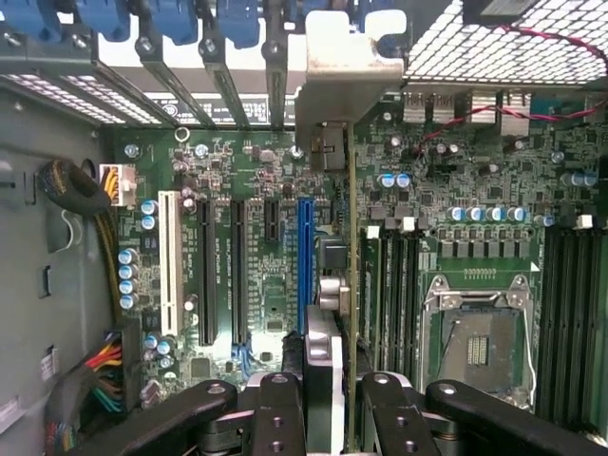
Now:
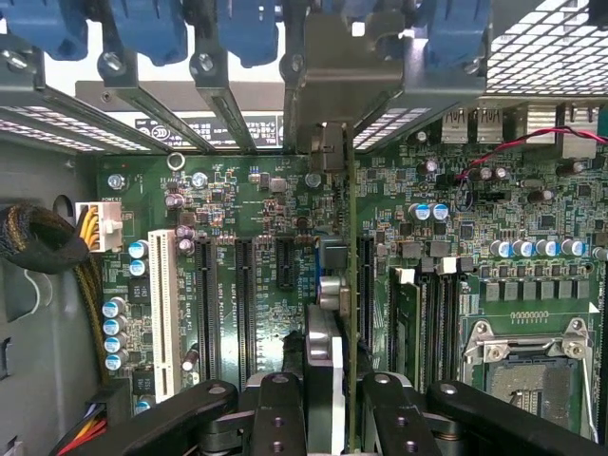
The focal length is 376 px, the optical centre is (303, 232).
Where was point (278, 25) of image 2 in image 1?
[260, 20]
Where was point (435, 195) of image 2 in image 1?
[400, 167]
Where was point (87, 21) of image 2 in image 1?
[130, 15]
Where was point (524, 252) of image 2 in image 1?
[474, 216]
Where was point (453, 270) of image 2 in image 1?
[412, 228]
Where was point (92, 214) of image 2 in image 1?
[113, 174]
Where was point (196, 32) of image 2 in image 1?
[203, 24]
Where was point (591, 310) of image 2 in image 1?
[532, 268]
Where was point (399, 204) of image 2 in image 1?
[369, 175]
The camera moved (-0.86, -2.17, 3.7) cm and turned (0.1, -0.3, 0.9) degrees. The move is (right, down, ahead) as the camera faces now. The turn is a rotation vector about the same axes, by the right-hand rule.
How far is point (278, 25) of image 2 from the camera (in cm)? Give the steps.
Same point in image 1: (260, 20)
Lens distortion: small
Without the rotation = (260, 20) rotated by (-0.1, 0.3, -0.9) degrees = (259, 22)
Shift in x = 259 − 278 = -19 px
Pixels from centre = 259 − 303 = -44 px
Depth = (focal length × move right − pixels from centre × move ahead) ÷ shift = (376 × (-0.86) − (-44) × 3.7) ÷ (-19) = (-323.36 − (-162.8)) ÷ (-19) = -160.56 ÷ (-19) = 8.5 cm
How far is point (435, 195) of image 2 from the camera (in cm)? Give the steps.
Same point in image 1: (400, 167)
Lens distortion: small
Without the rotation = (400, 167) rotated by (-0.1, 0.3, -0.9) degrees = (401, 166)
Shift in x = 401 − 435 = -34 px
Pixels from centre = 401 − 303 = 98 px
Depth = (focal length × move right − pixels from centre × move ahead) ÷ shift = (376 × (-0.86) − 98 × 3.7) ÷ (-34) = (-323.36 − 362.6) ÷ (-34) = -685.96 ÷ (-34) = 20.2 cm
